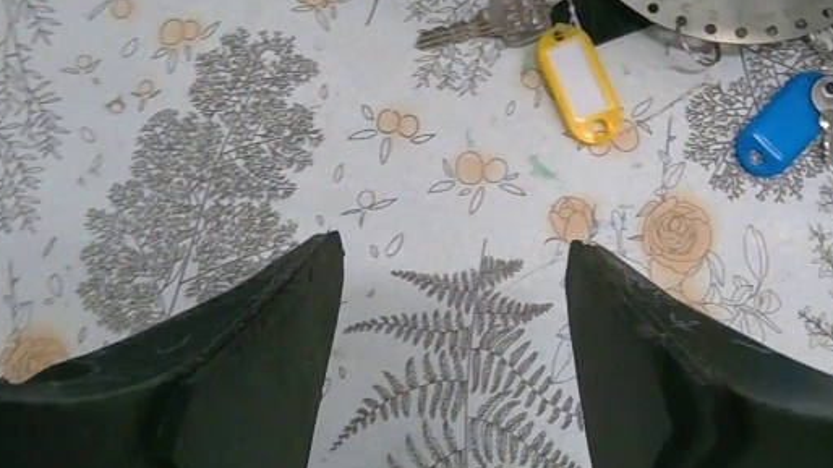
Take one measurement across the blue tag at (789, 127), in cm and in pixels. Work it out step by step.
Actual size ≈ 2.2 cm
Endpoints: (767, 105), (808, 146)
Size in pixels = √((808 - 767)² + (146 - 105)²) = 58 px
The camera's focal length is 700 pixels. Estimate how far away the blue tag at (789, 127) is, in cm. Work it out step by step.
Depth = focal length · actual size / size in pixels = 700 · 2.2 / 58 = 26.6 cm
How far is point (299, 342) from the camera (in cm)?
11.9
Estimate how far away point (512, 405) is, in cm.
25.8
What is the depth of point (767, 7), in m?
0.265
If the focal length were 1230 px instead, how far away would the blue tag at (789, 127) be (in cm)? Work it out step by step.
Depth = focal length · actual size / size in pixels = 1230 · 2.2 / 58 = 46.7 cm
